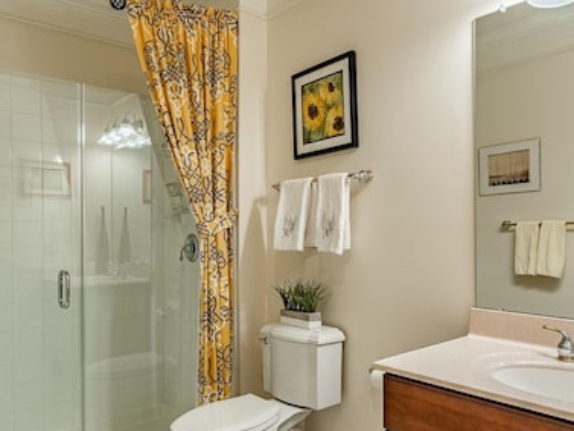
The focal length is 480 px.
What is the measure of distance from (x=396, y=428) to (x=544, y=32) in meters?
1.32

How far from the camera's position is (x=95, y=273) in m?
2.64

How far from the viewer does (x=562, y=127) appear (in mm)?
1461

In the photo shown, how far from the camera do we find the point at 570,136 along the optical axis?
144 cm

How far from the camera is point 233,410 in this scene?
194cm

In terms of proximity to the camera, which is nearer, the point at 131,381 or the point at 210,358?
the point at 210,358

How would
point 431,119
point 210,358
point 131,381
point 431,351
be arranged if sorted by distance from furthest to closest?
1. point 131,381
2. point 210,358
3. point 431,119
4. point 431,351

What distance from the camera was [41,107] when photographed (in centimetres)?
262

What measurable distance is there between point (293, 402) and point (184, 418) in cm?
48

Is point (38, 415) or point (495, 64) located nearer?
point (495, 64)

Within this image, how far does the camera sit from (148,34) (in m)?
2.26

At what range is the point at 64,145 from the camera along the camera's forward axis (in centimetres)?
264

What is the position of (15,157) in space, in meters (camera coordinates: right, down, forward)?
(-1.39, -0.29, 2.61)

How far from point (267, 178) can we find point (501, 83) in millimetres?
1304

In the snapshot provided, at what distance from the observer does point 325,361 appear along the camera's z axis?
2044mm

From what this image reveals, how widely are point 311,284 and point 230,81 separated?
1.09 metres

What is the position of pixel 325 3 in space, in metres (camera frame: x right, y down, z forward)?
(0.19, -0.99, 2.29)

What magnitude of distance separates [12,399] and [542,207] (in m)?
2.66

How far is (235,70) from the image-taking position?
2498mm

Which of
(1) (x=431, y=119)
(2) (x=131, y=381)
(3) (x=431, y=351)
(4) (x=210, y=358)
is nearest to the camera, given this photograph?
(3) (x=431, y=351)

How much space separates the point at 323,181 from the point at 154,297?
1319 millimetres

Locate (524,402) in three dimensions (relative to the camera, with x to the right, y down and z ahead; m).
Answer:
(0.52, 0.41, 0.97)

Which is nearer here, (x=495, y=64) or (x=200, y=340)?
(x=495, y=64)
